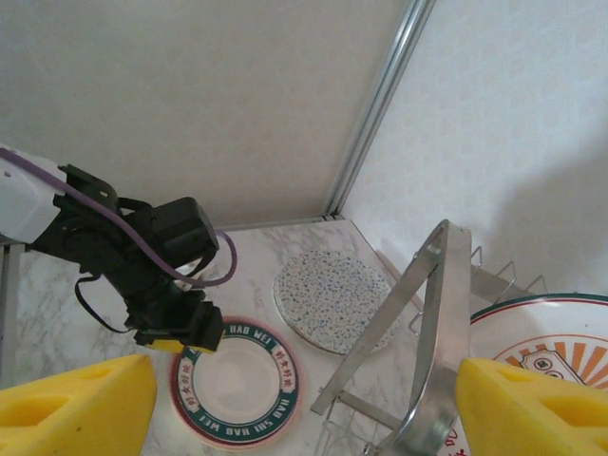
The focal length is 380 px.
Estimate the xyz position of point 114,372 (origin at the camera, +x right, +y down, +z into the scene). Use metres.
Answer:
(-0.040, 0.030, 0.079)

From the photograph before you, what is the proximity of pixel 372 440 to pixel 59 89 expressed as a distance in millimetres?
699

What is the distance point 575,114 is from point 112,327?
735 millimetres

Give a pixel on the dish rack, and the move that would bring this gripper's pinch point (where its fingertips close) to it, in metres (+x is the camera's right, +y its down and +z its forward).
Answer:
[432, 323], offset (0.075, 0.018, 0.124)

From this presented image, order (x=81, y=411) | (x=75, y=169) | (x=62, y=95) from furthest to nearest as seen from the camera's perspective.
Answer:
(x=62, y=95) → (x=75, y=169) → (x=81, y=411)

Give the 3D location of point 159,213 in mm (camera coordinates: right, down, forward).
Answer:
(-152, -19, 391)

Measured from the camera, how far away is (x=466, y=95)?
2.136ft

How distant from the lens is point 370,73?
31.10 inches

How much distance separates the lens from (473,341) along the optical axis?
0.301m

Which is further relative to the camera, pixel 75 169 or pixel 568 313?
pixel 75 169

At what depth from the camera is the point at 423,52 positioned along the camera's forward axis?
2.389 feet

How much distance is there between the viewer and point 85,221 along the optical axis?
32.3 centimetres

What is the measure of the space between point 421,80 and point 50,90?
64.2 centimetres

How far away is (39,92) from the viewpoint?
53.6cm

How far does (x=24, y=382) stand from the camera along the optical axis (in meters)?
0.486

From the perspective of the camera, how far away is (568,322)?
0.905 feet

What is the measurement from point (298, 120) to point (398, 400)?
0.570 m

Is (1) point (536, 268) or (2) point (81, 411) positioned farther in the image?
(1) point (536, 268)
